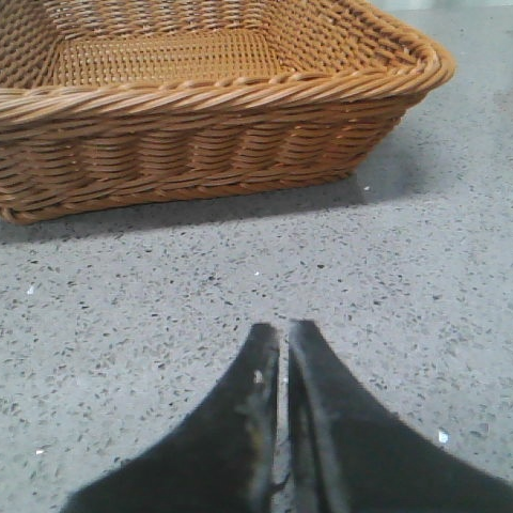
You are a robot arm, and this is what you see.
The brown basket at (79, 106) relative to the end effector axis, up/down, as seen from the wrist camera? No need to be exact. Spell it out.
Up five centimetres

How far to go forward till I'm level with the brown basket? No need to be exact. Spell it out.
Nine centimetres

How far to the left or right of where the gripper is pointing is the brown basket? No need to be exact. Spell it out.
Left seven centimetres

